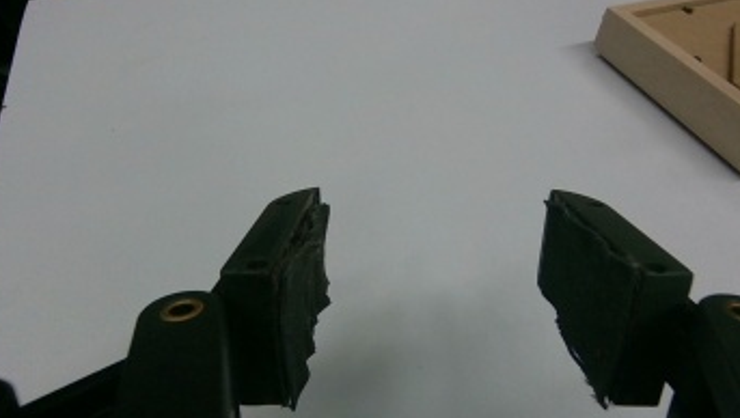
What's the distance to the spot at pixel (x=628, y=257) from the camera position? 7.4 cm.
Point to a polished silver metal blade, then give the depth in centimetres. Polished silver metal blade not found.
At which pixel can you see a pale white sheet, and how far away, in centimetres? (x=290, y=91), 26.4 cm
